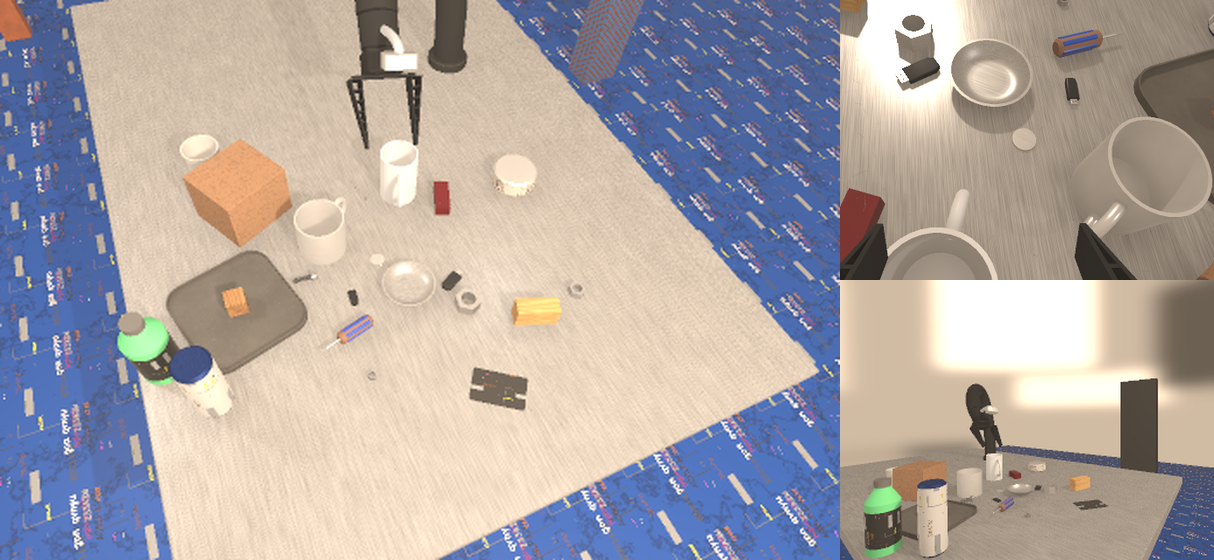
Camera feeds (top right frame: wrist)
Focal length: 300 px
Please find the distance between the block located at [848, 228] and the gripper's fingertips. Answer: around 15.2 cm
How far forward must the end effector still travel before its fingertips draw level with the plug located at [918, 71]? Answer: around 22.8 cm
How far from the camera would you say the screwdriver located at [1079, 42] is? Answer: around 34.9 cm
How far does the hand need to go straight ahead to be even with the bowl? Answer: around 24.2 cm
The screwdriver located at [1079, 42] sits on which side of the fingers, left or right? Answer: right
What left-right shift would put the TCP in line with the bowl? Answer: 0.9 cm right
